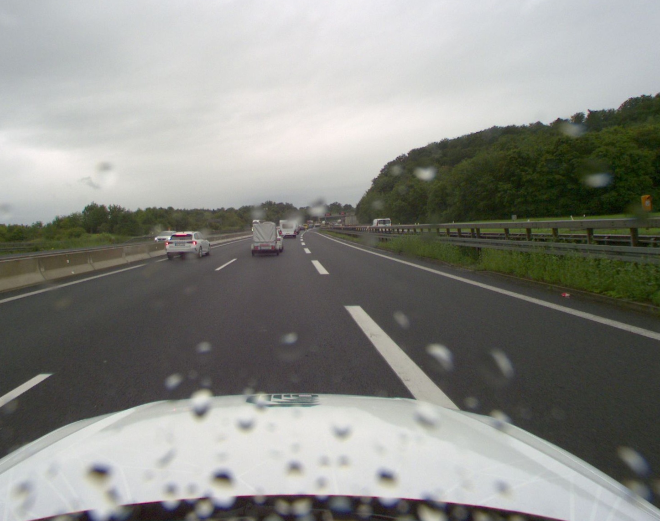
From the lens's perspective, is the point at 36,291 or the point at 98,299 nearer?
the point at 98,299

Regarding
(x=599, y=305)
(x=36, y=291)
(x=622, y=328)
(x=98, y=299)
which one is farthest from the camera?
(x=36, y=291)

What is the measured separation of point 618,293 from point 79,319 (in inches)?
391

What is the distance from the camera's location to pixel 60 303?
9182 mm

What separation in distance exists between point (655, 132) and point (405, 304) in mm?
88668

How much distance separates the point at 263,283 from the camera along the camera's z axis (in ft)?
40.3

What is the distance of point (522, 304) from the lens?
8.88m

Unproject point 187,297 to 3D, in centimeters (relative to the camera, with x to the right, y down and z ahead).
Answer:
(-330, 82, 981)

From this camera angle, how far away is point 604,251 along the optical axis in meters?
10.5

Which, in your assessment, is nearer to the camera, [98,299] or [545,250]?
[98,299]

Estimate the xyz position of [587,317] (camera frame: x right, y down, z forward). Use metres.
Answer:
(4.02, 0.86, 7.74)

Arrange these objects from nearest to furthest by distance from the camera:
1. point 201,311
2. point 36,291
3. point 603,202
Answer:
point 201,311, point 36,291, point 603,202

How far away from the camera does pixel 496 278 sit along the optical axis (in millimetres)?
13717

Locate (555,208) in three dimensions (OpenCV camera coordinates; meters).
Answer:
(39.71, -9.47, 85.11)

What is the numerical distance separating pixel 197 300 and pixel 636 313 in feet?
27.2

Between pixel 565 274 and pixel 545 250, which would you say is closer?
pixel 565 274

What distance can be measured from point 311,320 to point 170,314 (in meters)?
2.62

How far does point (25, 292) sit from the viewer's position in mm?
10760

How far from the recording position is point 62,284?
1231 cm

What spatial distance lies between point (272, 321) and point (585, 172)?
90.1m

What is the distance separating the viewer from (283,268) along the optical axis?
55.5 ft

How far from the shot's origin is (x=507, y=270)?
1332 cm

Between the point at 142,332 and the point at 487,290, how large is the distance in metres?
7.68
